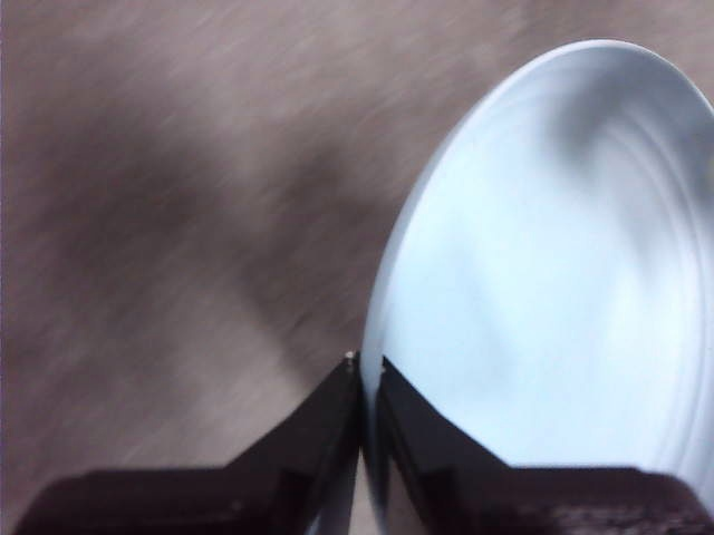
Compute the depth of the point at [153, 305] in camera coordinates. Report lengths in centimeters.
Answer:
roughly 22.2 cm
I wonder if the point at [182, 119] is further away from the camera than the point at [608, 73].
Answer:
yes
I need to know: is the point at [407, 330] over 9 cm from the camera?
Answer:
yes
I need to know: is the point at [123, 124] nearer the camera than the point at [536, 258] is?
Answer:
no
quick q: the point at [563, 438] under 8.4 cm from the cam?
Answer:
no
